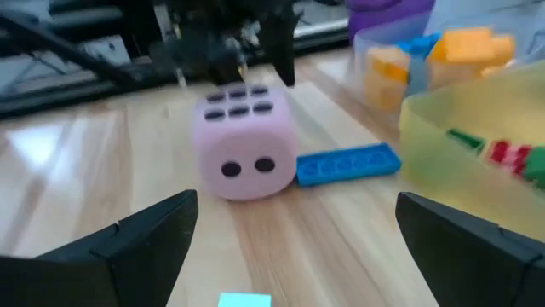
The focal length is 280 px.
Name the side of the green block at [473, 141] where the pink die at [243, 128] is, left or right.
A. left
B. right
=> A.
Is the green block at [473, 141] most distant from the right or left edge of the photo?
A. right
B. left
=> B.
